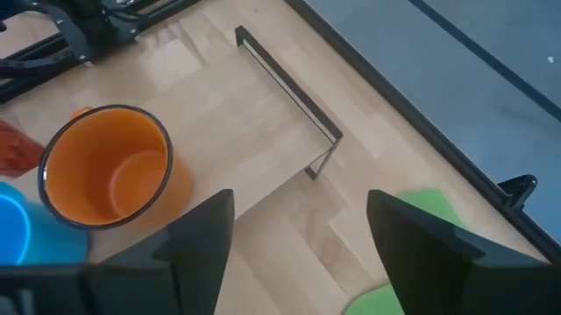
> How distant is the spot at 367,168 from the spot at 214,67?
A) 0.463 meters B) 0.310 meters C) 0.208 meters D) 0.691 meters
B
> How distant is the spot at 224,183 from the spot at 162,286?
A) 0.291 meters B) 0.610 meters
A
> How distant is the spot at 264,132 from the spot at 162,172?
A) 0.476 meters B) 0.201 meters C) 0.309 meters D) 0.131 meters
D
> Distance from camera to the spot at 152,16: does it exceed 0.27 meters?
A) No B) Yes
B
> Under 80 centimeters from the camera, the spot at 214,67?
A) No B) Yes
B
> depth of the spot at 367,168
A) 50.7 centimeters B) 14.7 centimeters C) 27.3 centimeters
A
